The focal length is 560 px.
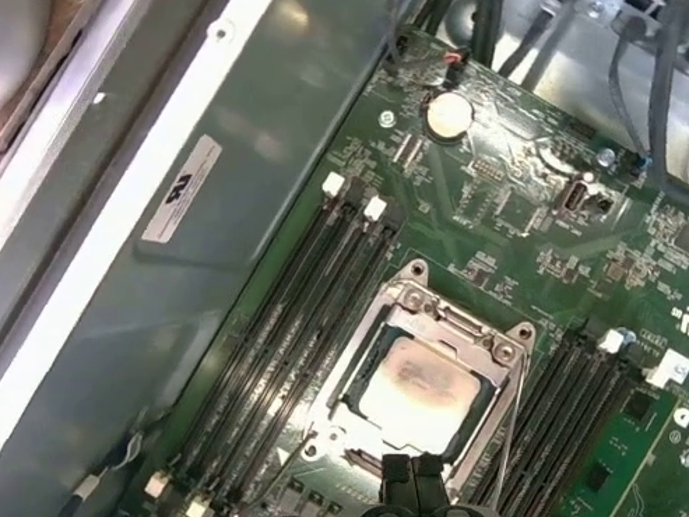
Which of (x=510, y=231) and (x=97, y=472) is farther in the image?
(x=510, y=231)

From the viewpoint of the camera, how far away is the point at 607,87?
26.0 centimetres

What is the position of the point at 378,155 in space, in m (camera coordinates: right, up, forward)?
(0.016, 0.046, 0.252)

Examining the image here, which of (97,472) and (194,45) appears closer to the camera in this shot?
(194,45)

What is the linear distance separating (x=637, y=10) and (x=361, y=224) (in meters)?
0.166

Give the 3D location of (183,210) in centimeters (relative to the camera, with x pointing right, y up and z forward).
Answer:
(-4.3, 1.3, 15.1)

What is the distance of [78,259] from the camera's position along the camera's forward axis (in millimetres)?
105

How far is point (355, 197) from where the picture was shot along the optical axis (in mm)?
234

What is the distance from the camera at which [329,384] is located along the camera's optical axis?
0.247 metres

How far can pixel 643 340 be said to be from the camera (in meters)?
0.240

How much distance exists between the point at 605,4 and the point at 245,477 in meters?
0.276

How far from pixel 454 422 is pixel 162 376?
4.89 inches

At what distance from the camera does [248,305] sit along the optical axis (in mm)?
253

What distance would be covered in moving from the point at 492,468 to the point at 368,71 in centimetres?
18.6

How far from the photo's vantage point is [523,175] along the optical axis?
0.810ft

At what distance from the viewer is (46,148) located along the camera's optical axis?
0.288 meters

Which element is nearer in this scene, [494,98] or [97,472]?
[97,472]

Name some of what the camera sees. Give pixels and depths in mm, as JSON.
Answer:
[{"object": "cpu", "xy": [418, 387], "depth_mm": 237}, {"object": "cover", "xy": [480, 333], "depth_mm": 239}]
